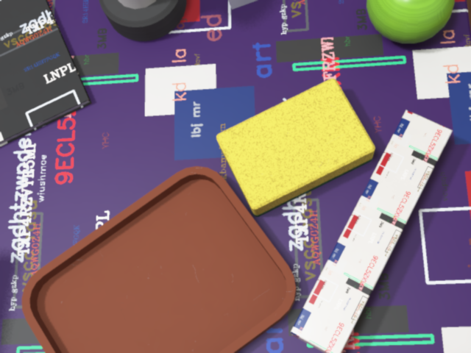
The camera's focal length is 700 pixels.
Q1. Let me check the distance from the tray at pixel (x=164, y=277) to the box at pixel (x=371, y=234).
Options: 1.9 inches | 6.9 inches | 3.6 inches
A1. 6.9 inches

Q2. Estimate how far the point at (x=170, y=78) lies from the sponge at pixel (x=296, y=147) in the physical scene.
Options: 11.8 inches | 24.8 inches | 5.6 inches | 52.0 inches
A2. 5.6 inches

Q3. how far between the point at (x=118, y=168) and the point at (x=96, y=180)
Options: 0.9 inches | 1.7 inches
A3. 0.9 inches

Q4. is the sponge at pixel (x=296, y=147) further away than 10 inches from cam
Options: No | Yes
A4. Yes

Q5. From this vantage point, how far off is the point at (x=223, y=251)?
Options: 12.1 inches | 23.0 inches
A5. 23.0 inches

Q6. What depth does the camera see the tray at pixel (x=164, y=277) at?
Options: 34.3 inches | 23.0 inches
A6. 23.0 inches

